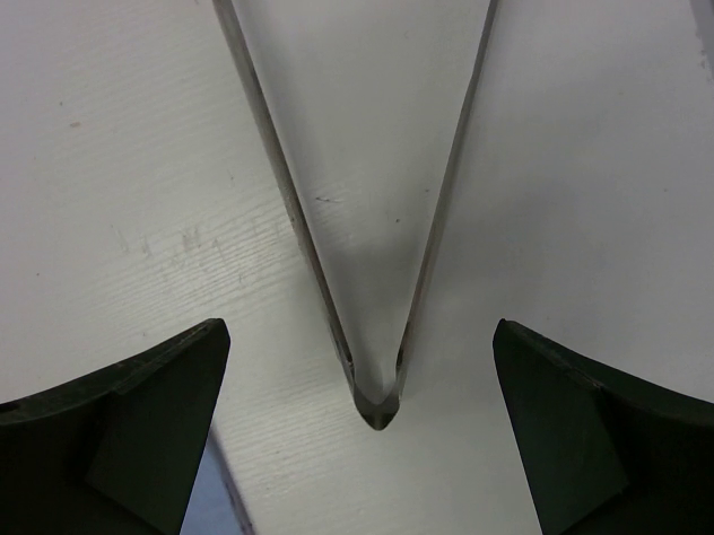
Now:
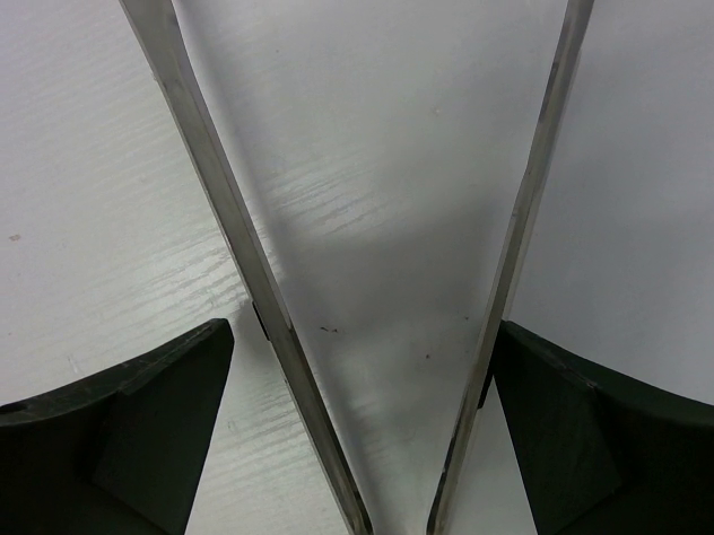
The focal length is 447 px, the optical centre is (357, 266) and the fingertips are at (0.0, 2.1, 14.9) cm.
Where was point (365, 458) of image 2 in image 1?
[347, 288]
